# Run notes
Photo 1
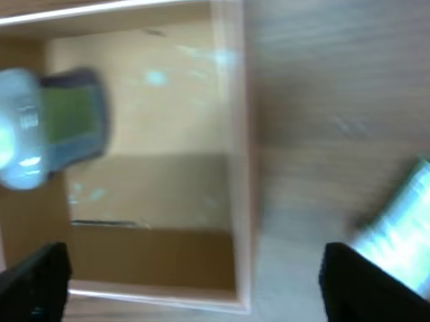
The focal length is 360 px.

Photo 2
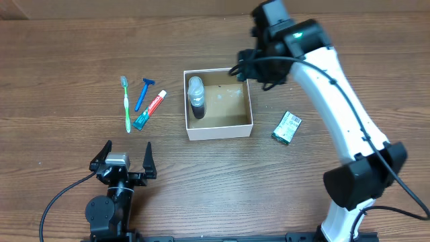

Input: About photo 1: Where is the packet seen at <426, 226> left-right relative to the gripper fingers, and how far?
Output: 16.8 centimeters right
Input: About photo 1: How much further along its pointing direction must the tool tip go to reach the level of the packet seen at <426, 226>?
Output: 13.5 centimeters
